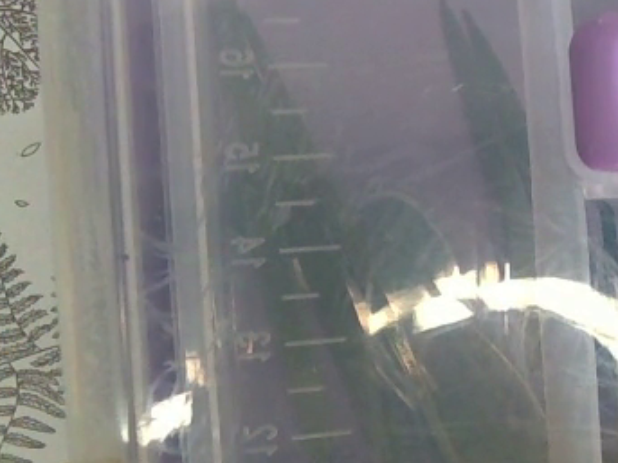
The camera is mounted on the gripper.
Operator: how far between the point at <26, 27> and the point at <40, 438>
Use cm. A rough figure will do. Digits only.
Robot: 11
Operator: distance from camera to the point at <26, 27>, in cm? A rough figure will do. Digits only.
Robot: 20
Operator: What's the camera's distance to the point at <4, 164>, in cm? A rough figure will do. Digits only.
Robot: 20
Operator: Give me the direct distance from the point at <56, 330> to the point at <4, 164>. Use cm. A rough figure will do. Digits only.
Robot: 5
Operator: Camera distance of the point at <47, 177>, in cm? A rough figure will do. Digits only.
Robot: 20
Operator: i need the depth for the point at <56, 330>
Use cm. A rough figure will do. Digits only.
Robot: 20
